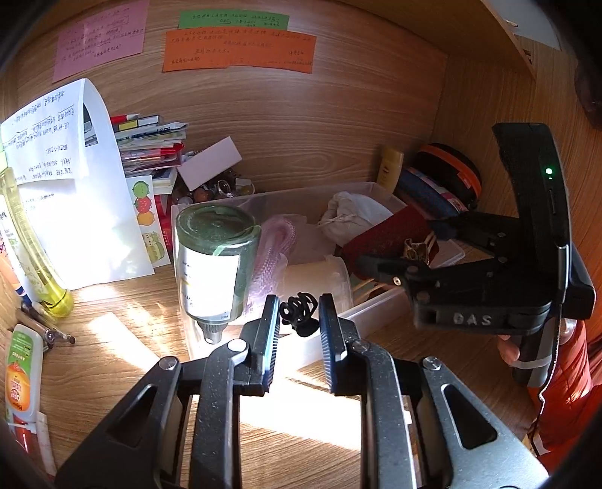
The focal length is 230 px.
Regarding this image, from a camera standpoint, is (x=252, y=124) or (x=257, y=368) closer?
(x=257, y=368)

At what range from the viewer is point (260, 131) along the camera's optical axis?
306mm

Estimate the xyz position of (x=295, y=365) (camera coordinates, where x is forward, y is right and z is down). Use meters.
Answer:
(0.162, -0.005, 0.094)

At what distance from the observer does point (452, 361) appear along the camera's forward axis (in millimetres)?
177

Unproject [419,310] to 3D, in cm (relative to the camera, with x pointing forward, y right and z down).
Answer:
(10.7, 6.2, 3.5)

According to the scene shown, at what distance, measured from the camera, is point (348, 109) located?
33.4 centimetres

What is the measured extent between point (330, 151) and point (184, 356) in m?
0.363

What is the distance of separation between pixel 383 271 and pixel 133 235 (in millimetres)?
231

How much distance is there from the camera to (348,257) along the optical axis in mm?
204

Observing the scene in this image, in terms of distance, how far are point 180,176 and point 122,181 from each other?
86mm

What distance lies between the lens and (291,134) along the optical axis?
328 mm

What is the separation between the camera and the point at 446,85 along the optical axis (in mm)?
343

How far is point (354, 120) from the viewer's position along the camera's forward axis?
1.156 ft

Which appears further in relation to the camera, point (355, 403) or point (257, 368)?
point (355, 403)

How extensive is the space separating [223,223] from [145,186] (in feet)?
0.505

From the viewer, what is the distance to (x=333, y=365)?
2.81 inches

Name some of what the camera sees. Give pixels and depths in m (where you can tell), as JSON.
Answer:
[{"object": "green bottle", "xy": [215, 263], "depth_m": 0.089}, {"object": "red pouch", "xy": [388, 237], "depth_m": 0.185}, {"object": "clear plastic bin", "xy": [376, 305]}, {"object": "paper sheet", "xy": [57, 188]}]

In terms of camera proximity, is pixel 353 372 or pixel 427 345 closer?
pixel 353 372
